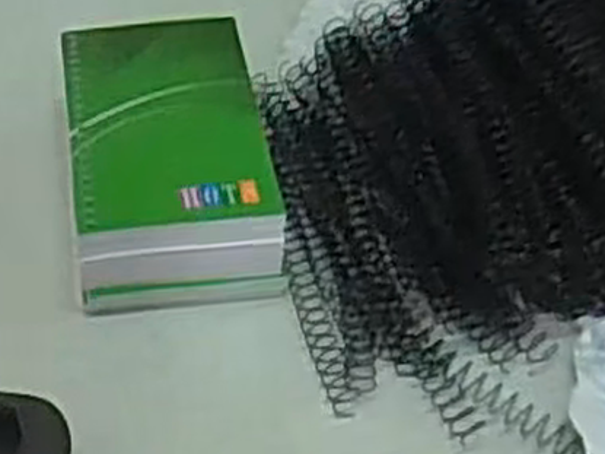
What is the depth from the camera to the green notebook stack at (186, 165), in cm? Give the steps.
Opposite edges: (171, 19), (171, 306)
Physical span across the line of sight ≈ 12.2 cm
Span in the image = 306 - 19 = 287 px
Focal length ≈ 1140 px
Depth = focal length · physical span / span in the image = 1140 · 12.2 / 287 = 48.5 cm
